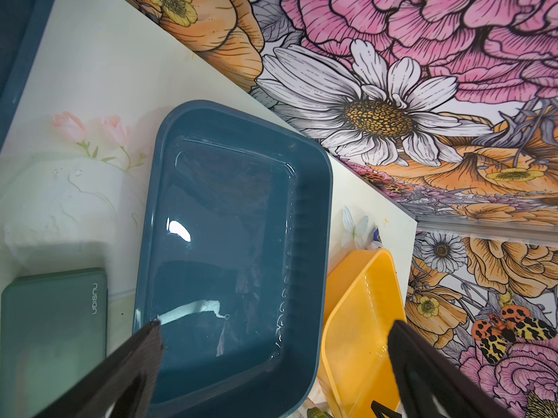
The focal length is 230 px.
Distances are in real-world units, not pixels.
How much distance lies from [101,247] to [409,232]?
2.448 ft

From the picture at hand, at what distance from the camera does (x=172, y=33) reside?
11.10 inches

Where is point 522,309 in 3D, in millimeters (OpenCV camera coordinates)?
(602, 233, 589)

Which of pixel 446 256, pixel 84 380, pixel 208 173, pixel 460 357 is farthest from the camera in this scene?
pixel 446 256

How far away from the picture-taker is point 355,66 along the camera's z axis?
25.7 cm

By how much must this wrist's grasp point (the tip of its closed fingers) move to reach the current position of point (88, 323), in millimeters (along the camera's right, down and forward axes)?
(-177, 52, 123)

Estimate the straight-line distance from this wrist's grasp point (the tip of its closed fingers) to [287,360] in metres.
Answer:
0.35

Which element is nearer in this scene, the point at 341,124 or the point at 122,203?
the point at 122,203

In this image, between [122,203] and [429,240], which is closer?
[122,203]

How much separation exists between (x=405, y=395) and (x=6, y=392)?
11.75 inches

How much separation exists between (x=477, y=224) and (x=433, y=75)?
0.61m

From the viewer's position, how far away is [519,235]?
0.62 meters

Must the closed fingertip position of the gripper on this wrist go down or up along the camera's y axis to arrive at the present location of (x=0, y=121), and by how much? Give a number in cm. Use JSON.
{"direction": "up", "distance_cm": 10.0}

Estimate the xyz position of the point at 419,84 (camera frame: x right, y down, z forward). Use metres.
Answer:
(0.155, -0.130, 0.256)

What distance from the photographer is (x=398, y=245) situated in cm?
68.5

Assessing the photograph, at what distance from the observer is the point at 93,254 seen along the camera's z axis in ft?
0.78

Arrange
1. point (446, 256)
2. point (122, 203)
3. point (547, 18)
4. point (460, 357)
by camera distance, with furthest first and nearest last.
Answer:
point (446, 256)
point (460, 357)
point (122, 203)
point (547, 18)

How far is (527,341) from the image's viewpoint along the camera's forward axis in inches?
22.48

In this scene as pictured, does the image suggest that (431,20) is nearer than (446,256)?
Yes

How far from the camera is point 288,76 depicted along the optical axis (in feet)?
0.99

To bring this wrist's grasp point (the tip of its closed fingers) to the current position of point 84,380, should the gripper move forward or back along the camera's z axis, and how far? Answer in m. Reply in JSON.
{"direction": "back", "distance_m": 0.034}

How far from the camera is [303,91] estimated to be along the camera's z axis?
32.1 cm

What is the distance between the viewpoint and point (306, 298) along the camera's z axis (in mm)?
378

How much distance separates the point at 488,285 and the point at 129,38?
0.91 m

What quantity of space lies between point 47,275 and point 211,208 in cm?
16.5

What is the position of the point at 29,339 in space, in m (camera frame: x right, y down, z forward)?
(-0.208, 0.102, 0.197)

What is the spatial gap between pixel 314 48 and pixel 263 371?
0.43m
